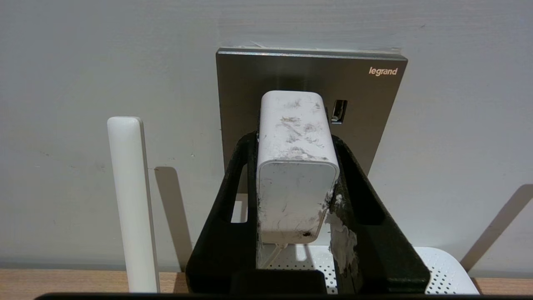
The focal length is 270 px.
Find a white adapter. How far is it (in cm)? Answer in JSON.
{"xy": [296, 174], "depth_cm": 10.0}
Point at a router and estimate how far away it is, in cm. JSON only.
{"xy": [442, 266], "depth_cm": 20.7}
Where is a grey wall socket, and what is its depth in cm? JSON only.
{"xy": [374, 108], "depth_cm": 13.9}
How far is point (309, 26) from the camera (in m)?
0.12
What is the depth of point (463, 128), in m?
0.15
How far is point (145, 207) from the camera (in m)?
0.12
